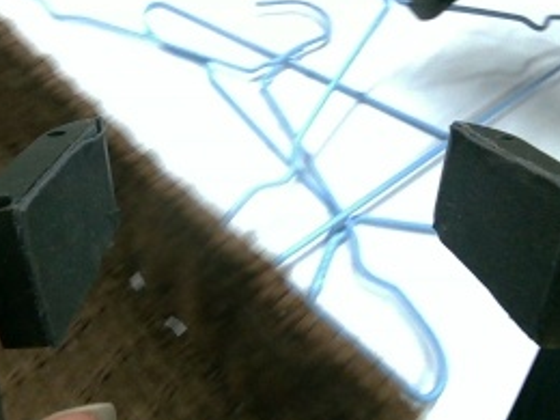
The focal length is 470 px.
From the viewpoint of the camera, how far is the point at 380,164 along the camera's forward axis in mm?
309

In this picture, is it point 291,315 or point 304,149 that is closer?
point 291,315

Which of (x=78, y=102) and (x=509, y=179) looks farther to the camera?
(x=78, y=102)

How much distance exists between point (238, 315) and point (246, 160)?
0.515 ft

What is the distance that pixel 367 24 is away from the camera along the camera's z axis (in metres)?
0.383

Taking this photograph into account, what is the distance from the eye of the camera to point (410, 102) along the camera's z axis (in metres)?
0.346

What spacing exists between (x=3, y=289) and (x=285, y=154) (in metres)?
0.232

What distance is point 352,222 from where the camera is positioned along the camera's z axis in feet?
0.913

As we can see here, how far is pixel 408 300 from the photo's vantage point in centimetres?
26.1

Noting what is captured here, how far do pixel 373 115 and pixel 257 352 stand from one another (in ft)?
0.736

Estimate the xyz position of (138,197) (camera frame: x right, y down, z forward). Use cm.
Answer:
(-4.4, -0.4, 14.1)

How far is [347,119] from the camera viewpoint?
0.323m

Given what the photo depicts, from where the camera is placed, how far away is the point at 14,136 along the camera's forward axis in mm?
216

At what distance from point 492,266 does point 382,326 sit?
0.535ft

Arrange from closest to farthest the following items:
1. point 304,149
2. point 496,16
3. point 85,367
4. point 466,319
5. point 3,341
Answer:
point 3,341
point 85,367
point 466,319
point 304,149
point 496,16

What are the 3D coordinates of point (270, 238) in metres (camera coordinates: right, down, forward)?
(-0.006, 0.015, 0.262)

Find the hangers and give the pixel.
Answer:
(311, 138)

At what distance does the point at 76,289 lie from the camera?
0.288 ft
